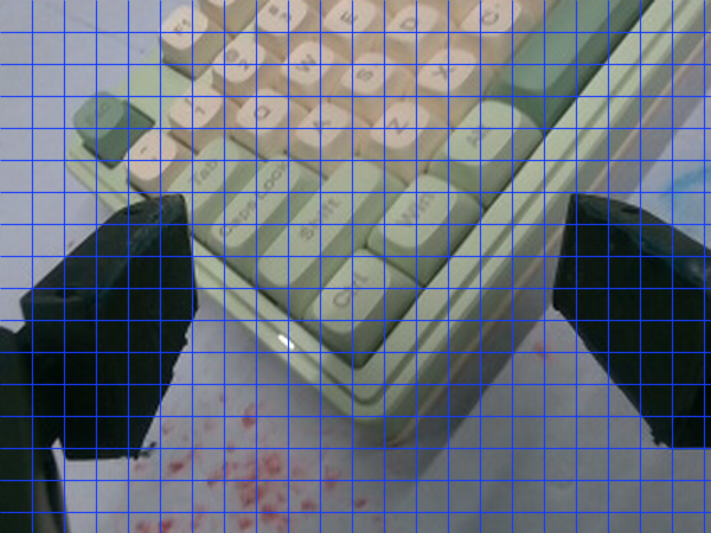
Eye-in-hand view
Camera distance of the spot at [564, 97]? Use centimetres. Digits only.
17
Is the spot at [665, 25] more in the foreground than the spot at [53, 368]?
No.
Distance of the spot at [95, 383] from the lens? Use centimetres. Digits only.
8
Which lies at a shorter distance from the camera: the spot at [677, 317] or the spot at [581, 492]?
spot at [677, 317]
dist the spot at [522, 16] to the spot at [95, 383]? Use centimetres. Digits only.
17
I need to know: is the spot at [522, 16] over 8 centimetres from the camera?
Yes.
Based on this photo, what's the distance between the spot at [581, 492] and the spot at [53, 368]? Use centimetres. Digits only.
13
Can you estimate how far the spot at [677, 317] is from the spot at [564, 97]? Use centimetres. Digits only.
11
